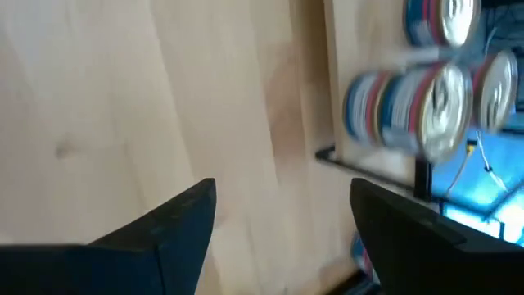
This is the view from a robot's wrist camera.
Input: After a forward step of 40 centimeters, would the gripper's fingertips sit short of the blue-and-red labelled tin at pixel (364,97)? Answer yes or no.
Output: No
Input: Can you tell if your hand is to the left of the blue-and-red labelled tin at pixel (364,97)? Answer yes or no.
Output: Yes
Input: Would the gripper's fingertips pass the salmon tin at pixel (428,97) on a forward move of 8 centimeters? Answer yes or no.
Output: No
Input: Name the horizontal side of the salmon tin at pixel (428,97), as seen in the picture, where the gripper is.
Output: Left
